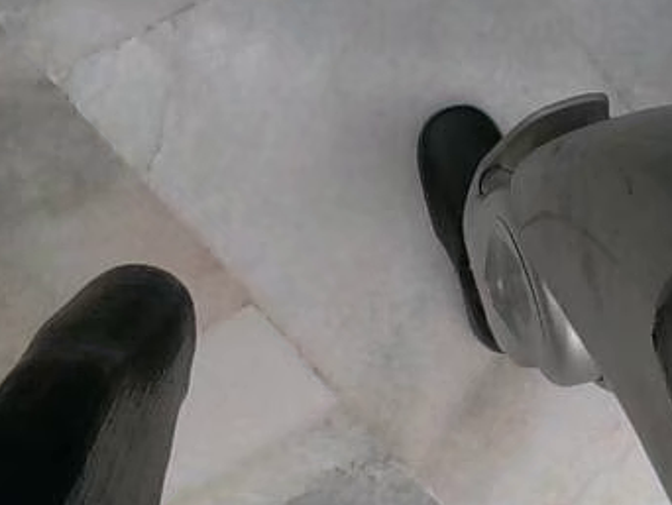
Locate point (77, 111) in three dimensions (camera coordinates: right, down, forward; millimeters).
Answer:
(-187, -102, 590)

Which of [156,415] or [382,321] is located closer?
[156,415]

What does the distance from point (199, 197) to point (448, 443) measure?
0.27 m

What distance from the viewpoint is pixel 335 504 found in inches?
25.08

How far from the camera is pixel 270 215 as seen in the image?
596 millimetres

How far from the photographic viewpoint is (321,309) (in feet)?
1.99

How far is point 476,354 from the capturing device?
0.61 meters

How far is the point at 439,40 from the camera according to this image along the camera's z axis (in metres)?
0.56

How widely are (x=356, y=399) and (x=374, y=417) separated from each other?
0.02m

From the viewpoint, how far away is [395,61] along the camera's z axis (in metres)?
0.57

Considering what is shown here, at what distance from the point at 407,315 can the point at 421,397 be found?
0.222 ft

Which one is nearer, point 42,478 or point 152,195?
point 42,478

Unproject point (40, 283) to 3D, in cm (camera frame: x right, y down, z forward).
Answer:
(-22.5, 2.5, 61.7)

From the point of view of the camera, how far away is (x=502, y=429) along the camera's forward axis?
2.023ft

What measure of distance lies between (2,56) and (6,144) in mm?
63

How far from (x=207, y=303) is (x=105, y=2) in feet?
0.75

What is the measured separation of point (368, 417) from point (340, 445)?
0.03m

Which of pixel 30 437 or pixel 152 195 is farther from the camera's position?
pixel 152 195

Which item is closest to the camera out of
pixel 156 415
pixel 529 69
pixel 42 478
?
pixel 42 478

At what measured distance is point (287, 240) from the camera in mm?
599

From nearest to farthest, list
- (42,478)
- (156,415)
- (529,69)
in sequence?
1. (42,478)
2. (156,415)
3. (529,69)

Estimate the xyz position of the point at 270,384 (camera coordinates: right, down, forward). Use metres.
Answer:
(-0.050, 0.104, 0.621)

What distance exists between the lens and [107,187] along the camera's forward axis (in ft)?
1.97
